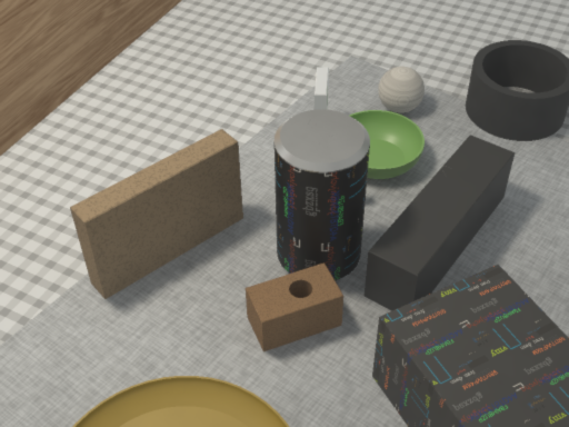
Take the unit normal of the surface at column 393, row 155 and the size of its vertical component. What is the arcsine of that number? ~90 deg
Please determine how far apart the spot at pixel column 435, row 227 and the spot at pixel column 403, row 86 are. ~19.5 cm
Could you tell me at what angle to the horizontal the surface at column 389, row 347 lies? ~90 deg
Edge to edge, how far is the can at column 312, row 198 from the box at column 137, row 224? ~4.0 cm
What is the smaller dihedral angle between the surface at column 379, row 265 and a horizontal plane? ~90 deg
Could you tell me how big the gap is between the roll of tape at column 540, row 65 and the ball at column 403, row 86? ~4.2 cm
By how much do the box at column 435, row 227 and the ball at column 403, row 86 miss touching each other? ~9.0 cm
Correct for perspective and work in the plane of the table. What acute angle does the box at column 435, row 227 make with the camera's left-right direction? ~54 deg
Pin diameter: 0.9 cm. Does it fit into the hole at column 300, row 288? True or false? True
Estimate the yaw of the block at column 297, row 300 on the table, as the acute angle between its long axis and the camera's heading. ~68 deg
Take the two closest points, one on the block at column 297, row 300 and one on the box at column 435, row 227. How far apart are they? ~2.7 cm
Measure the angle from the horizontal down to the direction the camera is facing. ~45 deg
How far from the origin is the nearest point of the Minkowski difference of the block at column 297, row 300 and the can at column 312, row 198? ~0.6 cm
